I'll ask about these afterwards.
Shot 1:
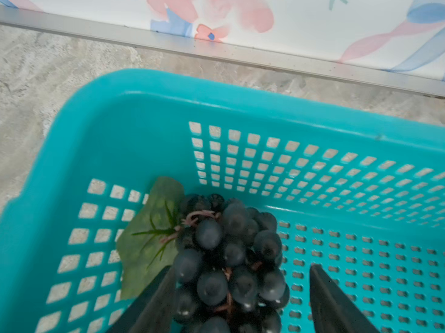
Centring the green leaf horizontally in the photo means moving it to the right.
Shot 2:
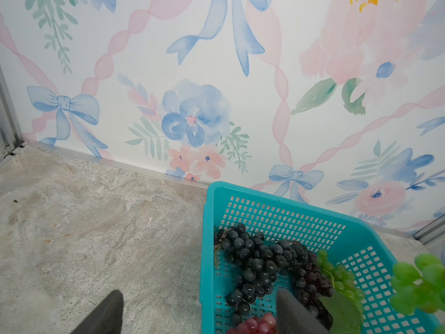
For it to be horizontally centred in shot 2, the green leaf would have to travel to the left.
